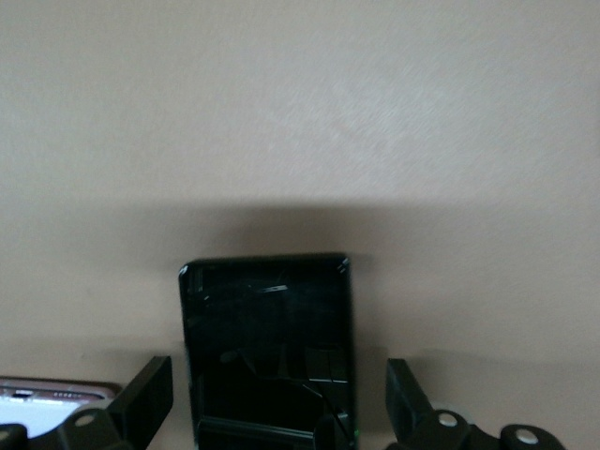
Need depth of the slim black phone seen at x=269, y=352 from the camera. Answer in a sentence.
From the lens, the slim black phone seen at x=269, y=352 is about 14.9 cm away.
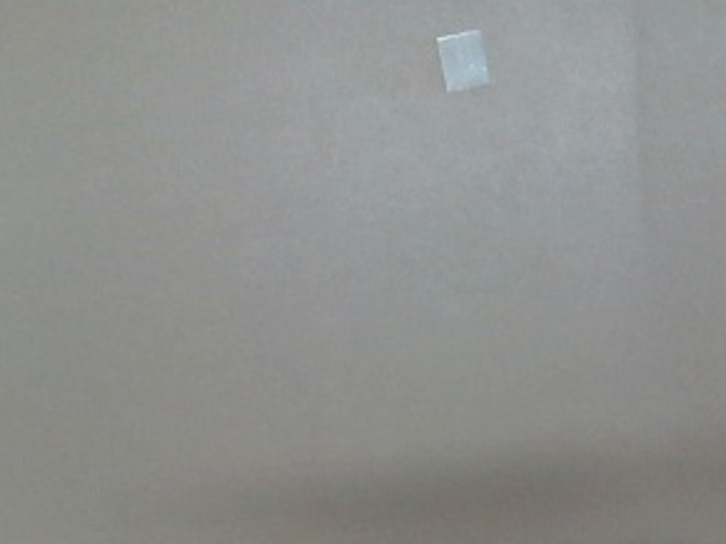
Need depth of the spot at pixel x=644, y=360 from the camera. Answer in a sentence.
From the lens, the spot at pixel x=644, y=360 is about 52.0 cm away.
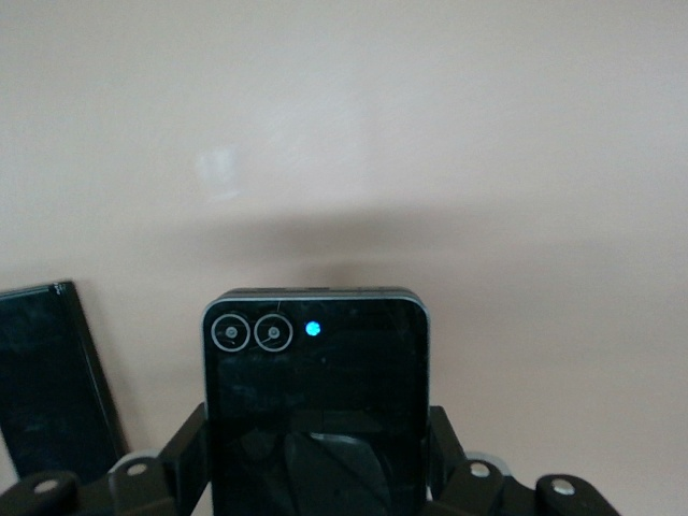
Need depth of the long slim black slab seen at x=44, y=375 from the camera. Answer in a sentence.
From the lens, the long slim black slab seen at x=44, y=375 is about 27.1 cm away.
